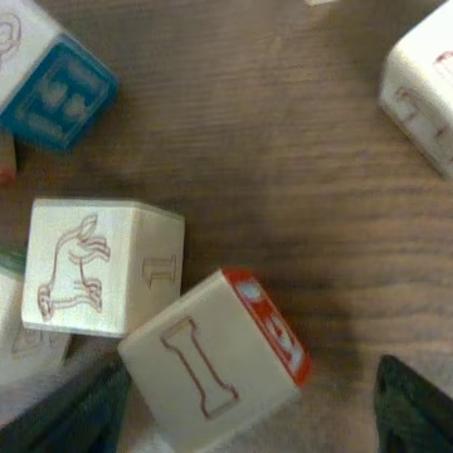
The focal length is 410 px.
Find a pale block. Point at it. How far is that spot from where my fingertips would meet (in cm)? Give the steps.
Where the fingertips would meet: at (247, 375), depth ≈ 9.5 cm
Pale block: at (217, 359), depth ≈ 8.7 cm
Forward = object depth - fingertip depth = 8.7 - 9.5 = -0.8 cm
Right of the fingertips ≈ -0.6 cm
Down from the fingertips ≈ -0.6 cm
Distance = √(forward² + right² + down²) = √((-0.8)² + (-0.6)² + (-0.6)²) = 1.2 cm
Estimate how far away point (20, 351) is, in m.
0.109
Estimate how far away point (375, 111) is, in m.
0.115
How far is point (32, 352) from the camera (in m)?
0.113
